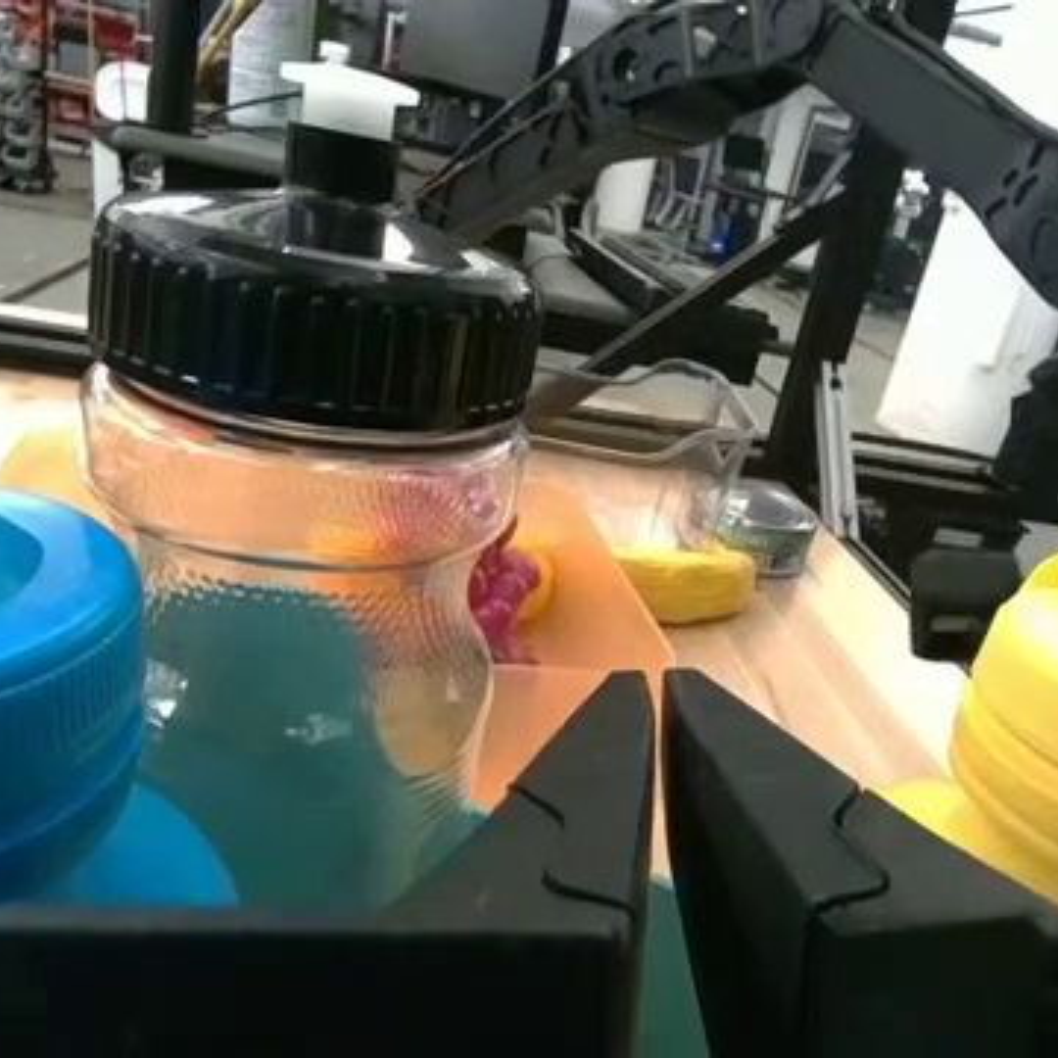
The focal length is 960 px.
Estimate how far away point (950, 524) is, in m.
0.844
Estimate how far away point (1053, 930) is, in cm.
3.7
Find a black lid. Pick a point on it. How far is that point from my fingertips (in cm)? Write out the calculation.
Where the fingertips would meet: pixel (660, 704), depth ≈ 11.0 cm
Black lid: pixel (292, 307), depth ≈ 12.1 cm
Ahead = object depth - fingertip depth = 12.1 - 11.0 = 1.1 cm
Right of the fingertips ≈ -4.6 cm
Down from the fingertips ≈ -4.8 cm
Straight-line distance = √(ahead² + right² + down²) = √(1.1² + (-4.6)² + (-4.8)²) = 6.7 cm
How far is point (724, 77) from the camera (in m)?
0.469
